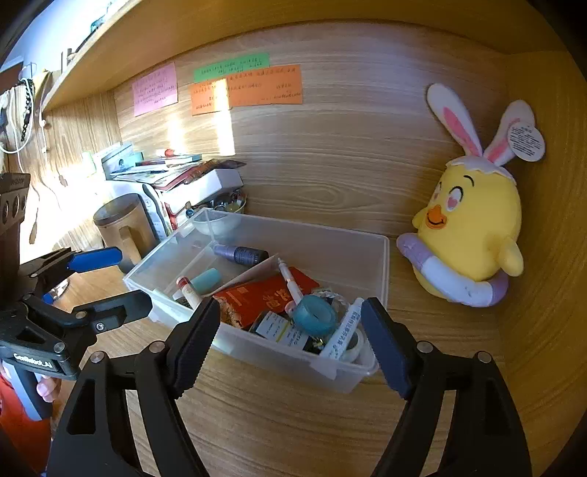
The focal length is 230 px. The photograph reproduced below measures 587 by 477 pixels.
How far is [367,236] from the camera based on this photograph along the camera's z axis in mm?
249

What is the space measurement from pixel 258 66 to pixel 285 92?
0.208ft

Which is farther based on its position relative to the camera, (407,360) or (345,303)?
(345,303)

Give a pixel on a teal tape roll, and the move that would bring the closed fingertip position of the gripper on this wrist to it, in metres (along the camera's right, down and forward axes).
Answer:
[315,316], offset (0.021, 0.027, 0.062)

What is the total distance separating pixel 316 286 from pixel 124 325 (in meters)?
0.272

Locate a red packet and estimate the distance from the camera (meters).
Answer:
[267, 295], 0.260 meters

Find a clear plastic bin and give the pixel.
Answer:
(383, 252)

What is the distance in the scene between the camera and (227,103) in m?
0.318

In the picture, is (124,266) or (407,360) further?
(124,266)

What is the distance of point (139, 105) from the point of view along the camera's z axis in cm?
35.0

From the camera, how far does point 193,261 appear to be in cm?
31.2

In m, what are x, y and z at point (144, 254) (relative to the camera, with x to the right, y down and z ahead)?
(-0.234, 0.017, 0.313)

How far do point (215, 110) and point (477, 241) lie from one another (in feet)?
1.387

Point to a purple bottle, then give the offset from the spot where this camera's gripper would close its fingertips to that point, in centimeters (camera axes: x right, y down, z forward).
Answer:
[240, 253], offset (-7.0, -2.2, 18.0)

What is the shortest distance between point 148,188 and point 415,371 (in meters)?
0.387

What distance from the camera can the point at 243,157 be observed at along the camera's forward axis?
373 mm

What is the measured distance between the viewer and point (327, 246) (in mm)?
276

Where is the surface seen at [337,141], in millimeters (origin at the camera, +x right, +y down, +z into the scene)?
(71, -152, 311)

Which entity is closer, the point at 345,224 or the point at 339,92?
the point at 339,92

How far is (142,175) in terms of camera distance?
0.314 metres

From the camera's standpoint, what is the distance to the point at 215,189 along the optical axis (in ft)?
1.105

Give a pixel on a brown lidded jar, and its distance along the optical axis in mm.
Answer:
(123, 224), 269 mm
